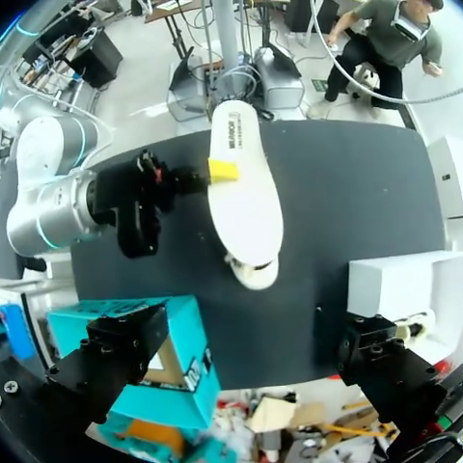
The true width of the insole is 8.1 centimeters.
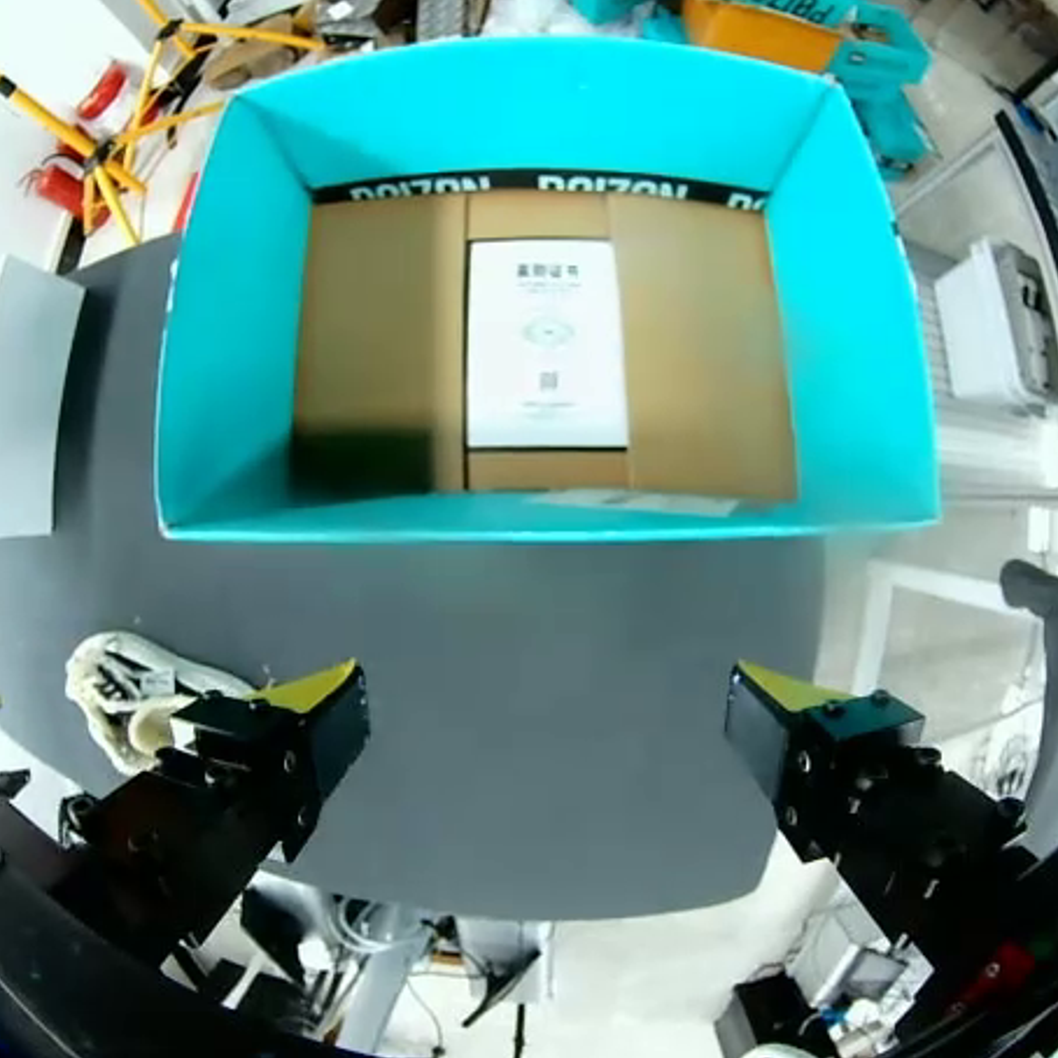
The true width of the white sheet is 11.0 centimeters.
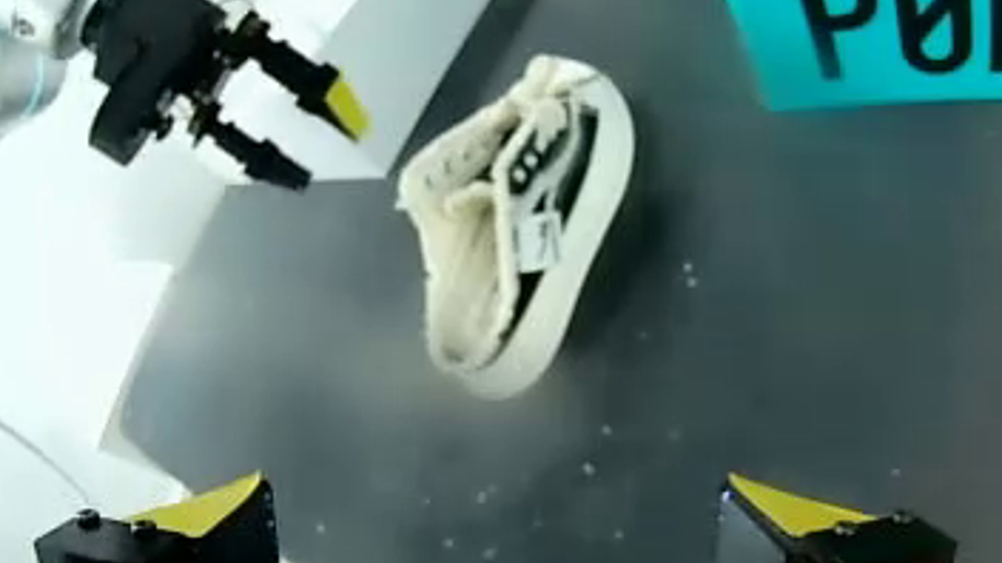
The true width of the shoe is 13.9 centimeters.
